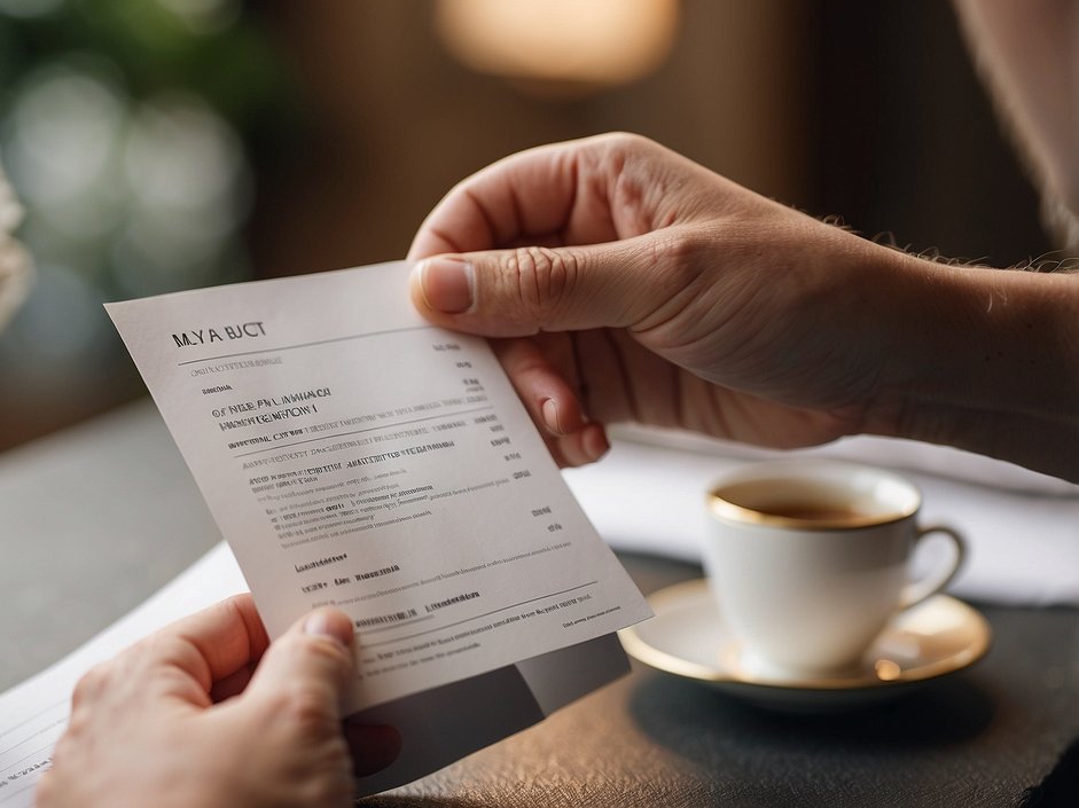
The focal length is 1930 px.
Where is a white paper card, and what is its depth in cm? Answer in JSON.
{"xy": [375, 475], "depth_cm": 58.8}
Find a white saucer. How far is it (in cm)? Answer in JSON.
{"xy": [876, 680], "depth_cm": 62.5}
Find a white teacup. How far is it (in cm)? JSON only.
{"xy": [815, 562], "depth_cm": 62.8}
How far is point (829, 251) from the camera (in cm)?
66.0
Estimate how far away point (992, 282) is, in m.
0.68
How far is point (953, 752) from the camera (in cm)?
60.7
